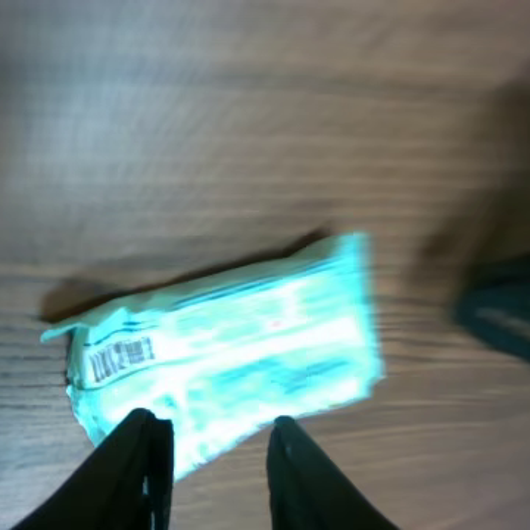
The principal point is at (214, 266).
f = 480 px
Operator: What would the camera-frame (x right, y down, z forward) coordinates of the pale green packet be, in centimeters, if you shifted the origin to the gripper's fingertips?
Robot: 0.9, -0.2, 8.9
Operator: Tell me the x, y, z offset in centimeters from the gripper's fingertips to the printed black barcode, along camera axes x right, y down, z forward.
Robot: -3.0, -0.2, 7.5
